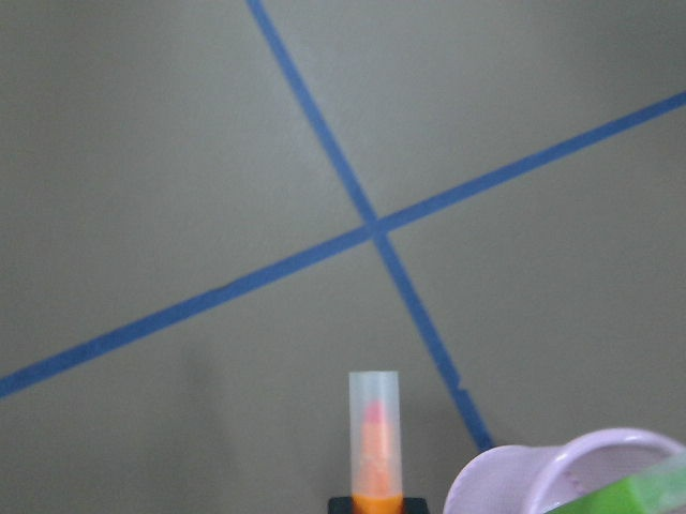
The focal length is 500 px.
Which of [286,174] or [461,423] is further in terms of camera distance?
[286,174]

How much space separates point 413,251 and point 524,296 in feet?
0.28

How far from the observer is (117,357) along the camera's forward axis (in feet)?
1.00

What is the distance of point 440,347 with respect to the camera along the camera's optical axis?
332mm

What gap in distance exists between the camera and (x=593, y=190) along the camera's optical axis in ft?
1.23

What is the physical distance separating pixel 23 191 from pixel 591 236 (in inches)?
15.95

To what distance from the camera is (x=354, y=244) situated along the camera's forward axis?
0.35 m

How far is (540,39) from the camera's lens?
40.8 cm

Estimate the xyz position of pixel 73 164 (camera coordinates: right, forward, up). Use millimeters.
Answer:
(-193, 355, 68)

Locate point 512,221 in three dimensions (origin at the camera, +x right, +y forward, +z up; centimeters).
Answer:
(12.5, 36.7, 2.8)

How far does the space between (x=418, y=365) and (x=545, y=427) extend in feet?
0.29

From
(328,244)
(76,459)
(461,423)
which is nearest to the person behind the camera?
(76,459)

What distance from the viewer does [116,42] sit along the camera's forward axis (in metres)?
0.40

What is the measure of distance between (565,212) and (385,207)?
0.13m

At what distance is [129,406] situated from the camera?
11.54 inches

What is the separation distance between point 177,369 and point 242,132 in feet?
0.60

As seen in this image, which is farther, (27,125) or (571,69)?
(571,69)

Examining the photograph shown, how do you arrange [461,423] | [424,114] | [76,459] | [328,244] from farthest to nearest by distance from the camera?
1. [424,114]
2. [328,244]
3. [461,423]
4. [76,459]

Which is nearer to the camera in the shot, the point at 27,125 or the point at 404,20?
the point at 27,125

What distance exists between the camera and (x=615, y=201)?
0.37m

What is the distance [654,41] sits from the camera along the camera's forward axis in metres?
0.42

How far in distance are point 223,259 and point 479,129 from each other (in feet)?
0.71

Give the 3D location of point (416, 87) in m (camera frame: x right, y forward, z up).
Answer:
(0.057, 0.390, 0.135)
